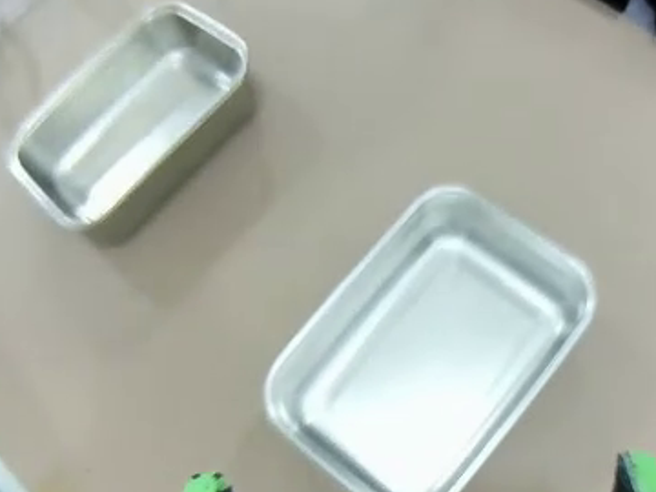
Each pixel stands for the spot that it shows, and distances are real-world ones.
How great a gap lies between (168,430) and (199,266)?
0.391 feet

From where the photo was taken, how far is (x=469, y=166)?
0.47 metres

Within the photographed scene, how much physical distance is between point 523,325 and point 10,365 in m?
0.39

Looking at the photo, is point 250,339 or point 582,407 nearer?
point 582,407

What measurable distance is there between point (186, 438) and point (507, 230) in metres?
0.26

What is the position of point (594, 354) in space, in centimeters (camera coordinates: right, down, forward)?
(17.4, 6.9, 40.3)

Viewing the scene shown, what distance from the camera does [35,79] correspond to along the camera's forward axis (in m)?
0.59

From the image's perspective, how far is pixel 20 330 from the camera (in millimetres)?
489

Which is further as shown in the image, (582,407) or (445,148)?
(445,148)

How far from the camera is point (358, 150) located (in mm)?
489

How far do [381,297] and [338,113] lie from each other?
0.508 feet

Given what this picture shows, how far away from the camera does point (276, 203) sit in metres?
0.48

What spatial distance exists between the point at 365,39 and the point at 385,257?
21.2cm

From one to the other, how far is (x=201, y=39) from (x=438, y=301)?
0.944ft

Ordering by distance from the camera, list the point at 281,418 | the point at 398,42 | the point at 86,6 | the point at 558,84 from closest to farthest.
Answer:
the point at 281,418
the point at 558,84
the point at 398,42
the point at 86,6

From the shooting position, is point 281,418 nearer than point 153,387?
Yes

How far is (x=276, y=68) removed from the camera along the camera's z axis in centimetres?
53.4

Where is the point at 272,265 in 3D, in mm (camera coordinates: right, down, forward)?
(-39, 13, 467)

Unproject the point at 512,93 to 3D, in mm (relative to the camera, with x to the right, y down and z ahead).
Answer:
(139, -119, 487)

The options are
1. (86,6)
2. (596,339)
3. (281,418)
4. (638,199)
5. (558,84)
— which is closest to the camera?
(281,418)

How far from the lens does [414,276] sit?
0.44 m

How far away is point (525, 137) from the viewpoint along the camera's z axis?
0.47 meters

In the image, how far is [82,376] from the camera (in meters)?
0.47
